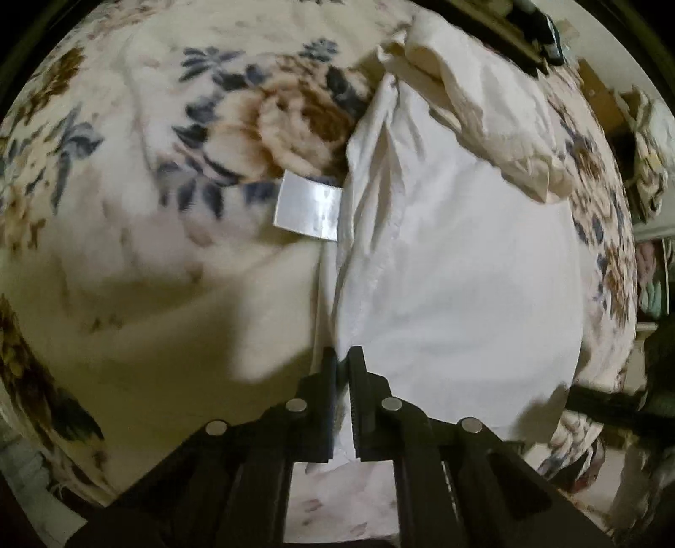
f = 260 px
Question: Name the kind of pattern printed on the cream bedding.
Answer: Floral pattern

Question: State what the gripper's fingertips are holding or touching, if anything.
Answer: The edge of the white fabric

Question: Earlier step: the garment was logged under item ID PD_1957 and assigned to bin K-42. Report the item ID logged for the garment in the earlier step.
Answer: PD_1957

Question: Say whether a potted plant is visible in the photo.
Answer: No, there isn't one.

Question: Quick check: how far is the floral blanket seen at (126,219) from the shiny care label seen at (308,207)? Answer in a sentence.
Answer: Measured in 3D, the distance from the floral blanket seen at (126,219) to the shiny care label seen at (308,207) is 12.3 cm.

